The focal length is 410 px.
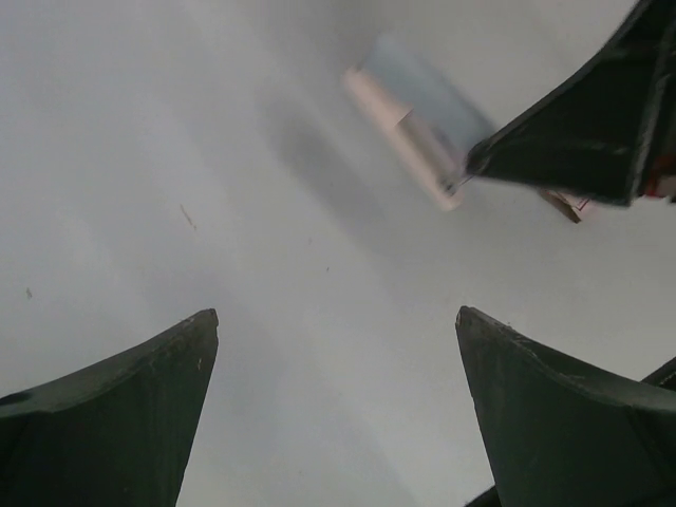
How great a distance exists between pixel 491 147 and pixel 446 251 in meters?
0.133

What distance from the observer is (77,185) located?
0.328m

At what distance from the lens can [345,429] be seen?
0.321m

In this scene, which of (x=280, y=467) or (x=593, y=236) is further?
(x=593, y=236)

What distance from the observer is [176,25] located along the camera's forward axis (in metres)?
0.344

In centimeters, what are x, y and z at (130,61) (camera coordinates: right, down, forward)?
(-17.5, -16.2, 33.9)

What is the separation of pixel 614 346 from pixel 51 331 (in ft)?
1.478

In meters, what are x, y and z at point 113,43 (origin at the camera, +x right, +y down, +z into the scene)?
(-0.190, -0.177, 0.340)

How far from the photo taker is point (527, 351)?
0.099 metres

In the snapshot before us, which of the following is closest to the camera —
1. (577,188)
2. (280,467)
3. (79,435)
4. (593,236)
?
(79,435)

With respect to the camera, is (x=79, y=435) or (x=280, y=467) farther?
(x=280, y=467)

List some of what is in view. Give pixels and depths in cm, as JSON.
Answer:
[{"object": "bar", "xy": [412, 121], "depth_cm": 23.9}]

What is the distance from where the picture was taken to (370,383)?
32.5 cm

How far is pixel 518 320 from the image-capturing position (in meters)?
0.336

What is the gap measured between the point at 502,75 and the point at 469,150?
0.170 metres

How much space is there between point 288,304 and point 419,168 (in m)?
0.152

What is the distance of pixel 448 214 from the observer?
0.341 meters

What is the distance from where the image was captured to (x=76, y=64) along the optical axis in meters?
0.337
